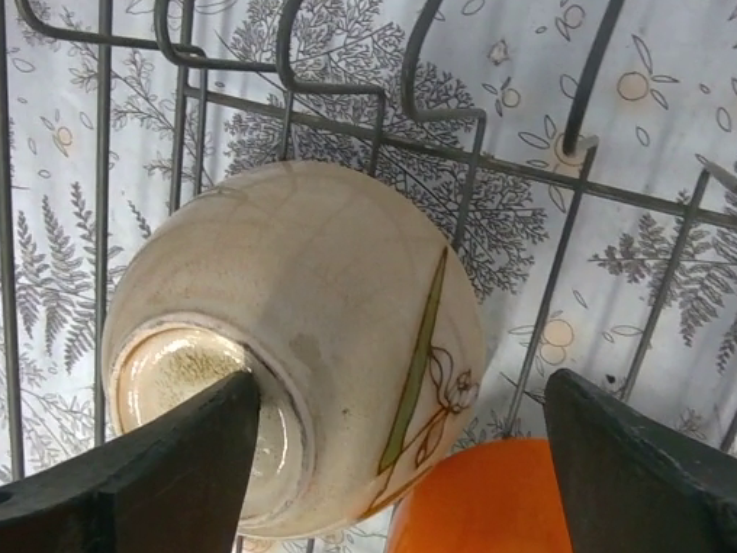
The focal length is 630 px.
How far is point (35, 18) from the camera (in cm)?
24.4
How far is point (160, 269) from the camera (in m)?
0.16
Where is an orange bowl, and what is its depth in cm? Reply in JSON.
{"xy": [488, 545], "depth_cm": 18.1}
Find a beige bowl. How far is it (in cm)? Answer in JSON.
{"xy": [335, 299], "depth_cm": 15.1}
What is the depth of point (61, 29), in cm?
24.0
